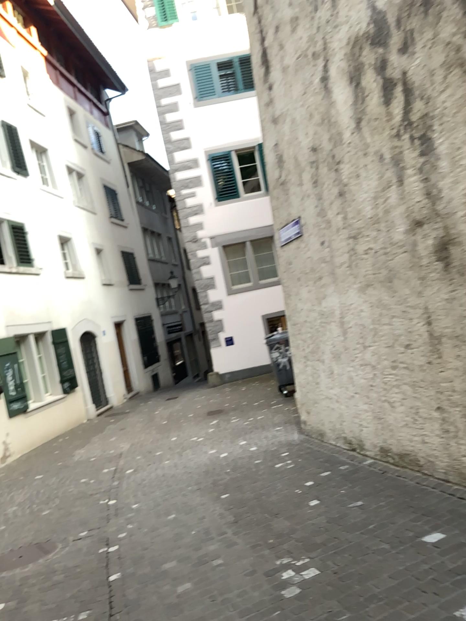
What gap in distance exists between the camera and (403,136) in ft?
11.9

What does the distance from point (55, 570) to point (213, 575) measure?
5.33 ft

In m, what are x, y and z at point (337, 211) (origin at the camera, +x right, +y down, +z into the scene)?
(0.98, -0.86, 4.84)

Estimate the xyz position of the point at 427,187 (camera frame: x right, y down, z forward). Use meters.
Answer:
(1.29, -0.77, 3.43)

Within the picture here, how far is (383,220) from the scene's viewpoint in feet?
13.3

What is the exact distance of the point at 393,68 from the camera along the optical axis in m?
3.63

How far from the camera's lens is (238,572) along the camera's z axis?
3.31m

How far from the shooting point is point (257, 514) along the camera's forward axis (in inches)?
169

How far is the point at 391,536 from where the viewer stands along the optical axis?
320 centimetres

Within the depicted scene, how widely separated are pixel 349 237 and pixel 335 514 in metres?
2.33

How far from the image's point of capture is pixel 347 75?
4.33 m

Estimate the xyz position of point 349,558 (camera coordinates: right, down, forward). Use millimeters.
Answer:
(692, 1496, 3066)

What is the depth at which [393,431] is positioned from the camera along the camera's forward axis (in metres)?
4.47

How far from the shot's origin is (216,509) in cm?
472

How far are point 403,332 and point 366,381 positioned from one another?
0.93m

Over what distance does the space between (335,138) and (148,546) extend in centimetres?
385

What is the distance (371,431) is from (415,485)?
3.05 ft
